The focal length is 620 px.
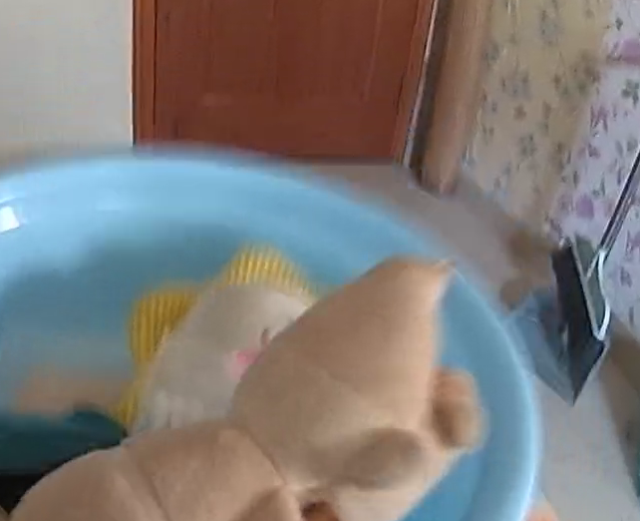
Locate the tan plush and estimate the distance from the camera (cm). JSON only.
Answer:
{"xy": [251, 465], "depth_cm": 10.6}

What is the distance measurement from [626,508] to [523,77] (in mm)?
1110

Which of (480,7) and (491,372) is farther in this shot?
(480,7)

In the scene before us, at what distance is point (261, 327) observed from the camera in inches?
8.05

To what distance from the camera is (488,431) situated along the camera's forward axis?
171mm

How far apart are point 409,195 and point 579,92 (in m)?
0.63

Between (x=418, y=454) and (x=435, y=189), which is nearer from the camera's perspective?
(x=418, y=454)

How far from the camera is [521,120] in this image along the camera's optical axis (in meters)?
1.64

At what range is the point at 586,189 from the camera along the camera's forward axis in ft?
4.79

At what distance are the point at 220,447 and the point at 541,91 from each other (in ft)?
5.45

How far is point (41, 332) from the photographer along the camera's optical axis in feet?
0.82

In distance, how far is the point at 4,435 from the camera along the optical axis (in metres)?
0.14

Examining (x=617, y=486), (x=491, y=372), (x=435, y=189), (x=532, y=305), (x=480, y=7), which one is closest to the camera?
(x=491, y=372)

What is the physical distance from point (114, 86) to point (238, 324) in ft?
4.84

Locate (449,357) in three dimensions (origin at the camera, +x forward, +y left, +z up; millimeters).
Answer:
(208, -45, -31)

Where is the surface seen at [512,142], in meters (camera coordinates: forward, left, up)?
(1.683, -0.562, 0.351)

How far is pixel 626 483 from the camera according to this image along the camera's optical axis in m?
1.06

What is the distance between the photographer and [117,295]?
27.8 centimetres
